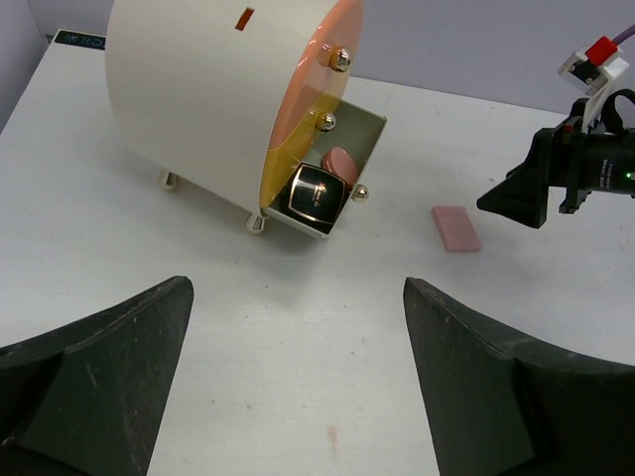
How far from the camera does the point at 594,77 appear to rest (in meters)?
0.350

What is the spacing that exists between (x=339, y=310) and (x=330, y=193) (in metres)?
0.136

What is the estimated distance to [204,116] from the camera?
0.326 m

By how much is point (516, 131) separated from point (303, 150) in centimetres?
50.7

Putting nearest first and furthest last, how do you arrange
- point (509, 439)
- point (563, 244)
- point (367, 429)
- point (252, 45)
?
point (509, 439)
point (252, 45)
point (367, 429)
point (563, 244)

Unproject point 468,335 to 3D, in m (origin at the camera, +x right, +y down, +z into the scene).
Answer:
(0.036, 0.021, 0.088)

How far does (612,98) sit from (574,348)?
308 mm

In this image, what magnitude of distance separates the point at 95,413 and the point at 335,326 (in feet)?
1.209

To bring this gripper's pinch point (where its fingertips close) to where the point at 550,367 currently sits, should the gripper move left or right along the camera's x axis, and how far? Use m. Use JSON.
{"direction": "right", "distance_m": 0.044}

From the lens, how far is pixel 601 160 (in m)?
0.358

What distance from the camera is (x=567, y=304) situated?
0.530m

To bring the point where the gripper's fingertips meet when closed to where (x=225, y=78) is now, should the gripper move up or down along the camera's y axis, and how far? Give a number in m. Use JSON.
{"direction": "up", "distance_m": 0.146}

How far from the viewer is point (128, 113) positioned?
0.354 metres

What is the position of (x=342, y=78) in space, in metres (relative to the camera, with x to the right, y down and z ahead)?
(0.037, -0.184, 0.438)

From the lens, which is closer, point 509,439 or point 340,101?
point 509,439

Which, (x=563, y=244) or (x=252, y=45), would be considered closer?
(x=252, y=45)

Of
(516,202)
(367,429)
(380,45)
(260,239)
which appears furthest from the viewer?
(380,45)

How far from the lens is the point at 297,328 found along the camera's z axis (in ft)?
1.415

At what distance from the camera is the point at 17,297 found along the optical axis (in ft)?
1.266

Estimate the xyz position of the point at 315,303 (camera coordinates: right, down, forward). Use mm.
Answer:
(6, 72, 452)

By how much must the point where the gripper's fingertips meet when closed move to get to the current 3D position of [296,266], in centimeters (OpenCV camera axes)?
(-1.1, 1.3, 32.4)

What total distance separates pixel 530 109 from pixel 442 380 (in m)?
0.841

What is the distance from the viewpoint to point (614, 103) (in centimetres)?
35.8

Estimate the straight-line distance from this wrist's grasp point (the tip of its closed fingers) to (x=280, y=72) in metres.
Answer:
0.210

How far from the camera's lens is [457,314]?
10.2cm

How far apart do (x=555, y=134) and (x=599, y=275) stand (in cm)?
32.7

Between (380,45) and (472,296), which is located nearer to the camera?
(472,296)
